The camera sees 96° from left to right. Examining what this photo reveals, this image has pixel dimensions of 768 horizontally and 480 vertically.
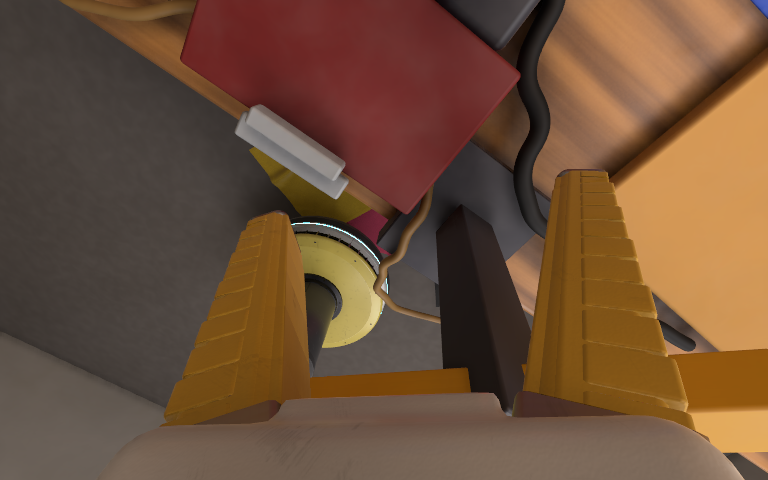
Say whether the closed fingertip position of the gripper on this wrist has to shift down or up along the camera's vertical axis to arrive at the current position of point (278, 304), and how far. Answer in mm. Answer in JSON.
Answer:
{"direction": "down", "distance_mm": 29}

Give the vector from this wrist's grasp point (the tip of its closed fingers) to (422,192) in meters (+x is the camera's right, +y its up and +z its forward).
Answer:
(0.017, 0.030, 0.130)

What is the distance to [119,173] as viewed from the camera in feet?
4.150

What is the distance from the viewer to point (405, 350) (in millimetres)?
1538

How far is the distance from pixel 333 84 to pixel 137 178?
1.327 meters

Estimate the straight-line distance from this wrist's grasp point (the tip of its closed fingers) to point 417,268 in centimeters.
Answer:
21.4

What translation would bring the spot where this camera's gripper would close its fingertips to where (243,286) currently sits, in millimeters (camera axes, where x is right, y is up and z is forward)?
(-60, -25, -58)

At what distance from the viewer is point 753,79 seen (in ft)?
0.860

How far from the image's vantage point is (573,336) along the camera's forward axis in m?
0.069

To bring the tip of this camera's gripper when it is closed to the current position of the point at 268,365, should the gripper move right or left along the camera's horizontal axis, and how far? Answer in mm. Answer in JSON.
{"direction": "left", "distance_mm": 42}

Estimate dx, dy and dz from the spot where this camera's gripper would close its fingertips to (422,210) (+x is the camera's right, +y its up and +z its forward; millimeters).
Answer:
(20, 17, 157)

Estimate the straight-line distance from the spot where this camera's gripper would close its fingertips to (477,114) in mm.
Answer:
137

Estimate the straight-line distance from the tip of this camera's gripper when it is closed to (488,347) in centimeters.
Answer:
7.5

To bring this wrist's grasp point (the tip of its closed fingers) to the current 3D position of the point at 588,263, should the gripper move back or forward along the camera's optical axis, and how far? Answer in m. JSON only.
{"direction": "back", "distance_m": 0.080}

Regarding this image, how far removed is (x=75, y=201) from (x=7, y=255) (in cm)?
53.0

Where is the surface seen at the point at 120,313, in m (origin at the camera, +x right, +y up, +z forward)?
(-1.227, -0.342, 1.618)

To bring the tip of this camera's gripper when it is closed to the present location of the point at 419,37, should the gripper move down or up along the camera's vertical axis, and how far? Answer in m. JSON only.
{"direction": "up", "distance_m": 0.130}

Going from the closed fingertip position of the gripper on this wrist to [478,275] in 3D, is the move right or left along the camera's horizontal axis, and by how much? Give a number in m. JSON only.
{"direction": "right", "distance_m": 0.047}

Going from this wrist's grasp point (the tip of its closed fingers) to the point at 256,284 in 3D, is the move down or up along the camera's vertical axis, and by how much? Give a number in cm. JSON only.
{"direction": "down", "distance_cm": 2.5}

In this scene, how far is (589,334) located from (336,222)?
1.021 m
